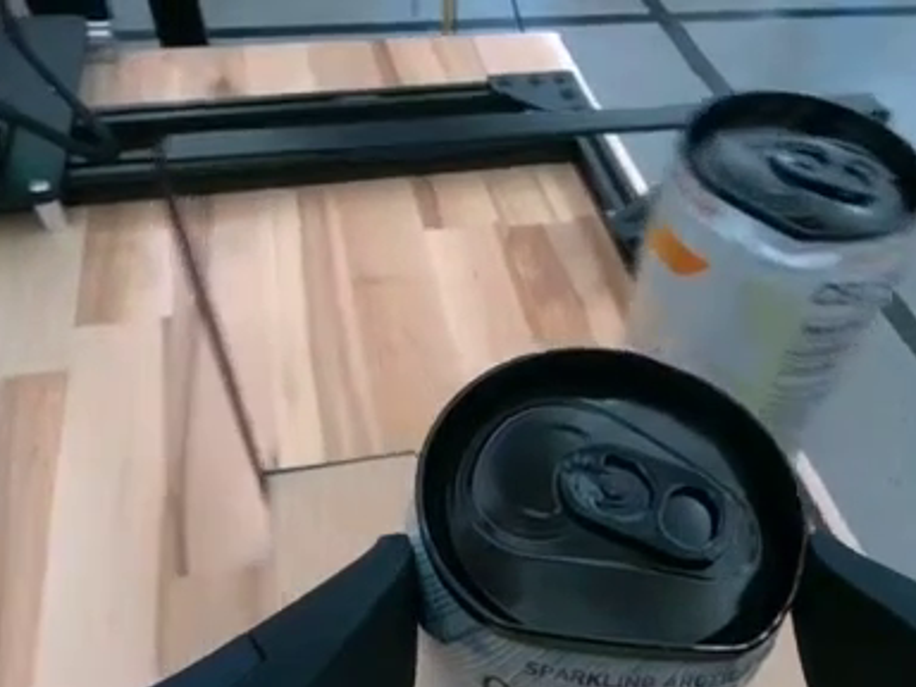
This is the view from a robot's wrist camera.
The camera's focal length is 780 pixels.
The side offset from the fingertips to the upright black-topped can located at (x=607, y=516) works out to 0.2 centimeters to the left.
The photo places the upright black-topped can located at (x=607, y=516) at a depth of 10.4 centimeters.
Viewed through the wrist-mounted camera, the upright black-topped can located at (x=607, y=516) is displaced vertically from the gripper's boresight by 0.9 centimeters up.
